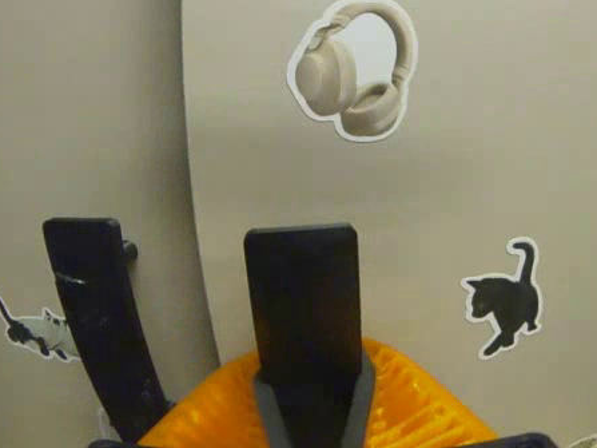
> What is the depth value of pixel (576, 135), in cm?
14.8 cm
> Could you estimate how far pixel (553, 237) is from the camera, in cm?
16.3 cm
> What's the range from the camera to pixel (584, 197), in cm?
15.6 cm
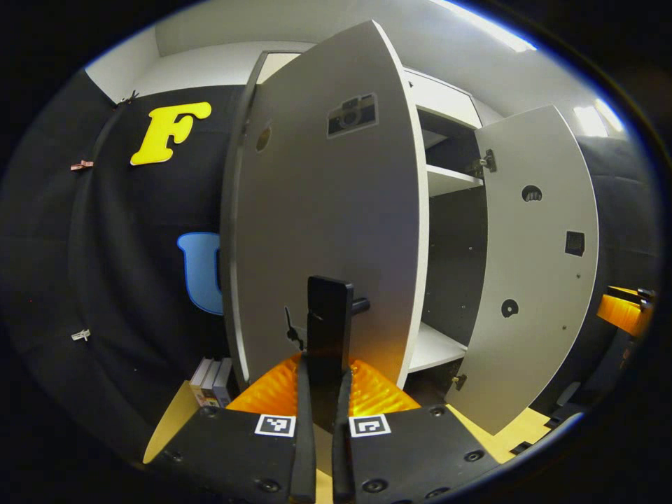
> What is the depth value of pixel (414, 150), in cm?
10.9 cm
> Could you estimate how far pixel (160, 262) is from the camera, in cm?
59.4 cm
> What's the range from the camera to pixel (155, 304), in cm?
59.2 cm
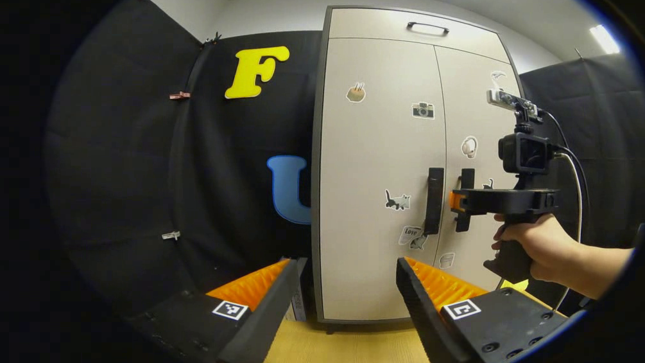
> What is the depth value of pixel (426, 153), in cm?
37.6 cm
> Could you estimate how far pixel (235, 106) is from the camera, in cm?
80.8 cm
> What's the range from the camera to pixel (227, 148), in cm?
82.9 cm
